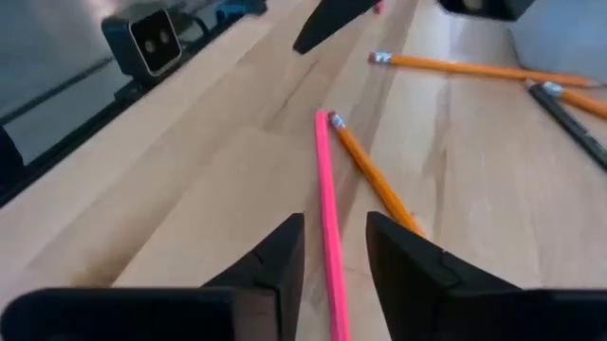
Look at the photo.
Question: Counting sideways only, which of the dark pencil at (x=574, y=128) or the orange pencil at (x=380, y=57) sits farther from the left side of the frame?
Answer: the dark pencil

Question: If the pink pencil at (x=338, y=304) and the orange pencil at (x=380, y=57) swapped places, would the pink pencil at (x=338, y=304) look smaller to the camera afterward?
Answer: yes

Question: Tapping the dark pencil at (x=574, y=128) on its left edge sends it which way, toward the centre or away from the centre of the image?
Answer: away from the centre

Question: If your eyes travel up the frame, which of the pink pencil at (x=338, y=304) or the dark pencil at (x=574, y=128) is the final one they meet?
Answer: the dark pencil

